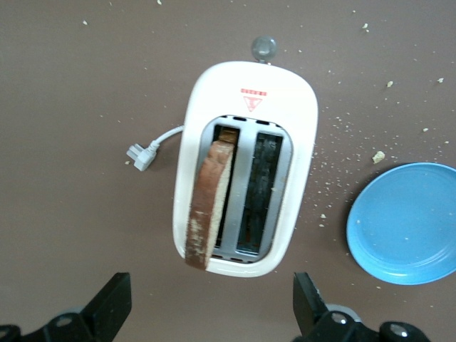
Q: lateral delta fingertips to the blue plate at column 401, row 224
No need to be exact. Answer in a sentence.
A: My estimate is 28 cm right.
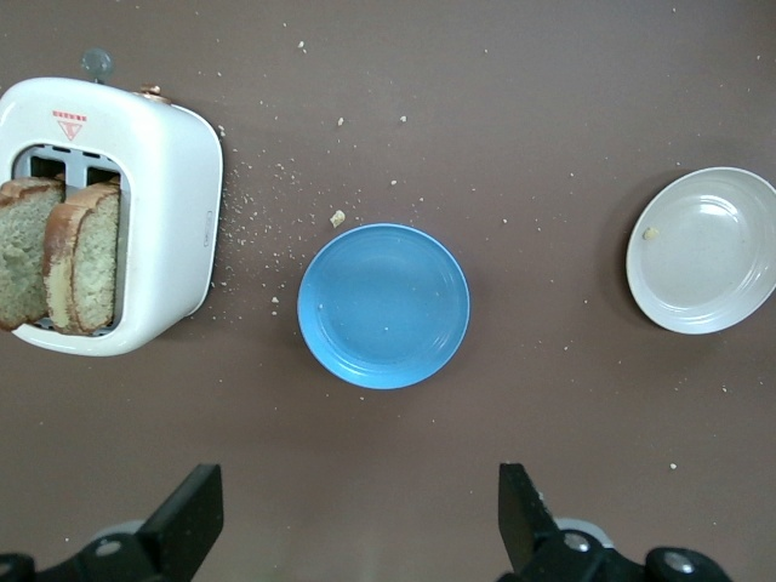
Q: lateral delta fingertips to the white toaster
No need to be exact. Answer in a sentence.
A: My estimate is 22 cm left.
